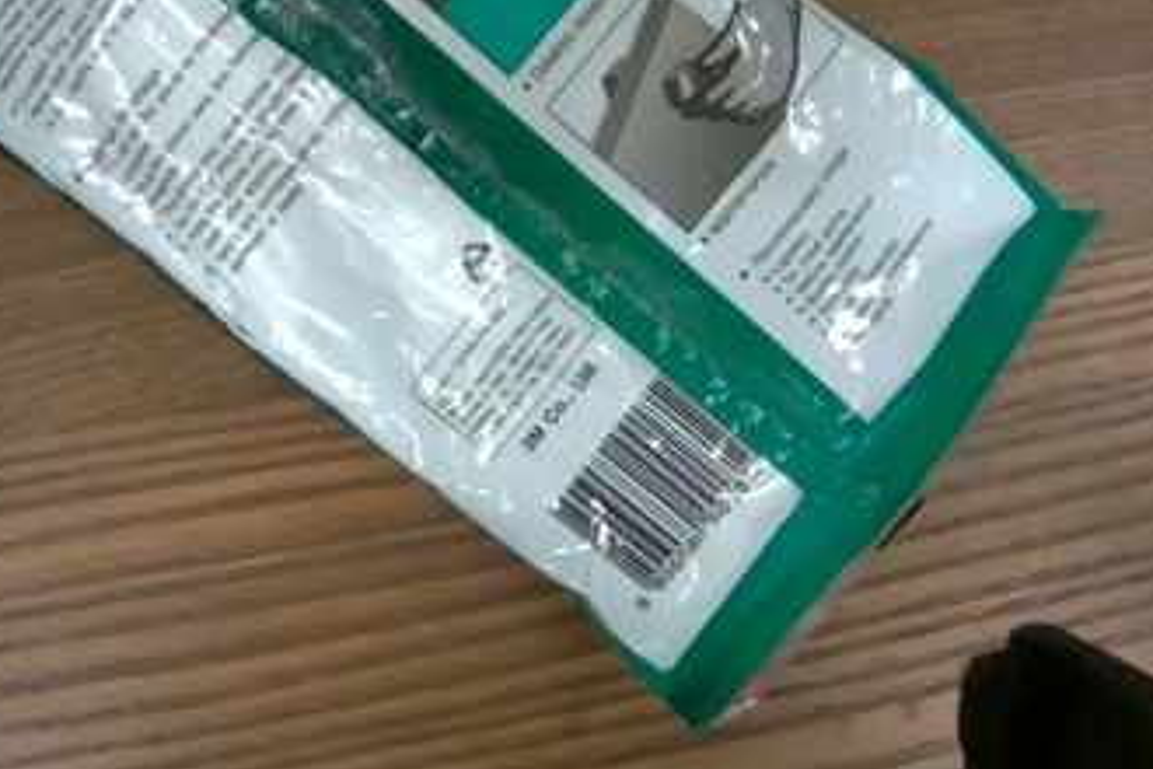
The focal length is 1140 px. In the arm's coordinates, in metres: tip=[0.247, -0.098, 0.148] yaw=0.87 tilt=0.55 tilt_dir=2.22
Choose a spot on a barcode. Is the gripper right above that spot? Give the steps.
Barcode: at (655, 487)
Where the gripper would land: (354, 486)
Offset right in the image ~ 0.060 m
Offset up in the image ~ 0.003 m
Image right, in the arm's axes = (cos(yaw), sin(yaw)) = (cos(0.87), sin(0.87)) = (0.645, 0.764)
Image up, in the arm's axes = (-sin(yaw), cos(yaw)) = (-0.764, 0.645)
Move = offset right * image right + offset up * image up = 0.060 * (0.645, 0.764) + 0.003 * (-0.764, 0.645) = (0.036, 0.048) m
Goal = tip + move = (0.247, -0.098) + (0.036, 0.048) = (0.283, -0.050) m
Distance to move = sqrt(0.036**2 + 0.048**2) = 0.060 m
Lined up (within 0.02 m)? 0.060 >= 0.02, so no
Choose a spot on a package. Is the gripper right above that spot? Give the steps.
Package: at (616, 232)
Where the gripper would land: (354, 486)
Offset right in the image ~ 0.049 m
Offset up in the image ~ 0.054 m
Image right, in the arm's axes = (cos(yaw), sin(yaw)) = (cos(0.87), sin(0.87)) = (0.645, 0.764)
Image up, in the arm's axes = (-sin(yaw), cos(yaw)) = (-0.764, 0.645)
Move = offset right * image right + offset up * image up = 0.049 * (0.645, 0.764) + 0.054 * (-0.764, 0.645) = (-0.010, 0.072) m
Goal = tip + move = (0.247, -0.098) + (-0.010, 0.072) = (0.237, -0.026) m
Distance to move = sqrt((-0.010)**2 + 0.072**2) = 0.073 m
Lined up (within 0.02 m)? 0.073 >= 0.02, so no
